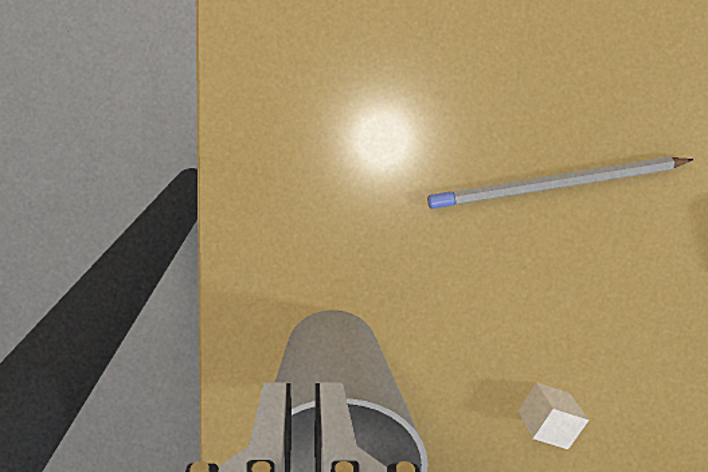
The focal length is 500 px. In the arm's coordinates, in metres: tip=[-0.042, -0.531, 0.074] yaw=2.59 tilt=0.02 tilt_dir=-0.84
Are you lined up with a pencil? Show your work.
Pencil: pixel (555, 182)
Spot straight below the gripper: (308, 231)
Gap right in the picture ≈ 0.139 m
Gap up in the picture ≈ 0.035 m
Picture right, in the arm's axes = (cos(yaw), sin(yaw)) = (cos(2.59), sin(2.59)) = (-0.852, 0.524)
Picture up, in the arm's axes = (-sin(yaw), cos(yaw)) = (-0.524, -0.852)
Move = gap right × picture right + gap up × picture up = 0.139 × (-0.852, 0.524) + 0.035 × (-0.524, -0.852) = (-0.137, 0.043) m
Target = tip + move = (-0.042, -0.531) + (-0.137, 0.043) = (-0.179, -0.488) m
Distance to move = √((-0.137)² + 0.043²) = 0.144 m
Lined up (within 0.02 m)? 0.144 ≥ 0.02, so no
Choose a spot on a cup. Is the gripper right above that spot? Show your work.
Cup: pixel (364, 379)
Spot straight below the gripper: (308, 231)
Gap right in the picture ≈ 0.030 m
Gap up in the picture ≈ -0.046 m
Picture right, in the arm's axes = (cos(yaw), sin(yaw)) = (cos(2.59), sin(2.59)) = (-0.852, 0.524)
Picture up, in the arm's axes = (-sin(yaw), cos(yaw)) = (-0.524, -0.852)
Move = gap right × picture right + gap up × picture up = 0.030 × (-0.852, 0.524) + (-0.046) × (-0.524, -0.852) = (-0.001, 0.055) m
Target = tip + move = (-0.042, -0.531) + (-0.001, 0.055) = (-0.043, -0.476) m
Distance to move = √((-0.001)² + 0.055²) = 0.055 m
Lined up (within 0.02 m)? 0.055 ≥ 0.02, so no
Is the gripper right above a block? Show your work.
Block: pixel (552, 416)
Spot straight below the gripper: (308, 231)
Gap right in the picture ≈ 0.159 m
Gap up in the picture ≈ -0.115 m
Picture right, in the arm's axes = (cos(yaw), sin(yaw)) = (cos(2.59), sin(2.59)) = (-0.852, 0.524)
Picture up, in the arm's axes = (-sin(yaw), cos(yaw)) = (-0.524, -0.852)
Move = gap right × picture right + gap up × picture up = 0.159 × (-0.852, 0.524) + (-0.115) × (-0.524, -0.852) = (-0.075, 0.181) m
Target = tip + move = (-0.042, -0.531) + (-0.075, 0.181) = (-0.117, -0.350) m
Distance to move = √((-0.075)² + 0.181²) = 0.196 m
Lined up (within 0.02 m)? 0.196 ≥ 0.02, so no
